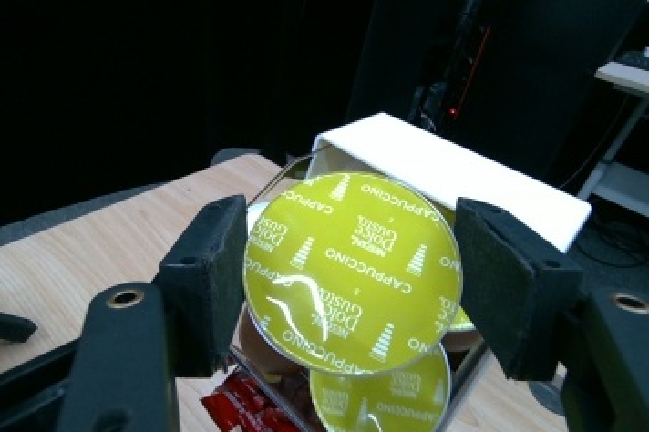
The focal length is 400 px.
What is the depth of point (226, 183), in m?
0.613
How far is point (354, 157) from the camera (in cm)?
23.3
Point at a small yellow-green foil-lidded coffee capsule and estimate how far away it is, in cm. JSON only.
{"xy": [396, 400], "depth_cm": 14.0}
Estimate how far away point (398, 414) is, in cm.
13.8
